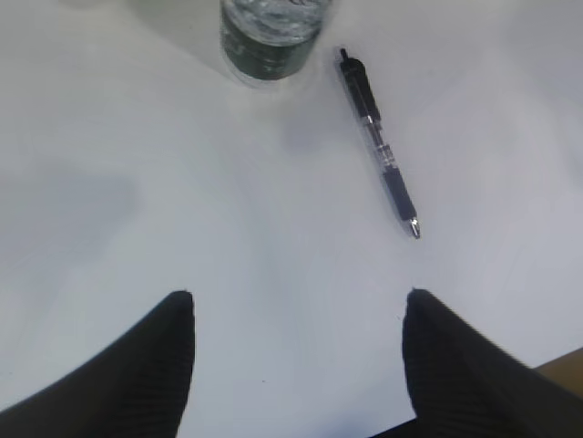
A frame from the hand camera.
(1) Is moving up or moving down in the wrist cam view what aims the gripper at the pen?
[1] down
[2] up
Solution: 2
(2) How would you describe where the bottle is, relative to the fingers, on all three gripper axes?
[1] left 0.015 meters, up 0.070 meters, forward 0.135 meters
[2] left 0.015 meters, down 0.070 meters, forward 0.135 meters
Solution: 1
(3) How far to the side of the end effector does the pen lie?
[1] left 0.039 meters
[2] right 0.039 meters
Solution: 2
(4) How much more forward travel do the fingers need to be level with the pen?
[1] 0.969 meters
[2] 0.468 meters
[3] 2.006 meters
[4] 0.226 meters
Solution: 4
